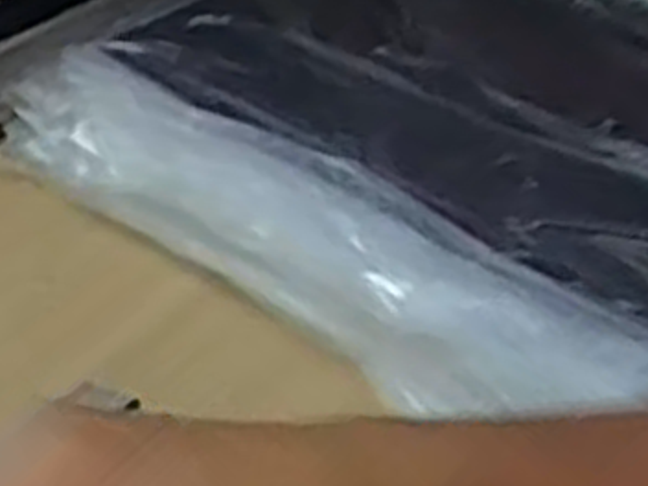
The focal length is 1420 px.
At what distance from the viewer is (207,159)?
2.312ft

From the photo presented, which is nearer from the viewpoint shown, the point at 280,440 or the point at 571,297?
the point at 280,440

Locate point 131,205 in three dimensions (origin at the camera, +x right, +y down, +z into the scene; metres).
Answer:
(-0.104, -0.020, 0.771)

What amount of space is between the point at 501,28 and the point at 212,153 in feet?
0.616

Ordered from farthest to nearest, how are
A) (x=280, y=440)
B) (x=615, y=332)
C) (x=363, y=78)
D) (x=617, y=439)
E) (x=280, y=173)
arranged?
(x=363, y=78) → (x=280, y=173) → (x=615, y=332) → (x=617, y=439) → (x=280, y=440)

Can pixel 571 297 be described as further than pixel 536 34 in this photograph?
No

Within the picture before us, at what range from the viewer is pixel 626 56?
2.540 feet

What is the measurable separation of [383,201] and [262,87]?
117mm

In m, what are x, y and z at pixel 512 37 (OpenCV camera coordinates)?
(0.103, -0.112, 0.775)

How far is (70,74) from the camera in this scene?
739 millimetres

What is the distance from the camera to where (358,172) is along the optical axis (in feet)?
2.166

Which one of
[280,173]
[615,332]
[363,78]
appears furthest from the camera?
[363,78]

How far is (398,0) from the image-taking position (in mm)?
818

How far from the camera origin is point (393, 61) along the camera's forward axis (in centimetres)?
76.3

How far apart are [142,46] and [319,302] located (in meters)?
0.180

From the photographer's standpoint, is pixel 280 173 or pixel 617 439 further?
pixel 280 173

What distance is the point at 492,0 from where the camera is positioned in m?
0.812

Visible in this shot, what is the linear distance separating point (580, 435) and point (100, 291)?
1.339 feet

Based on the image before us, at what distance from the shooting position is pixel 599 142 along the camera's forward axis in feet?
2.308

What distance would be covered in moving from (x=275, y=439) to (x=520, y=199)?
1.300 feet

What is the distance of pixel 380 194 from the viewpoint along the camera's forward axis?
655 mm

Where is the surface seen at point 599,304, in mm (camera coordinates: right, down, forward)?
(115, 26, 595)

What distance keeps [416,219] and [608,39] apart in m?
0.206
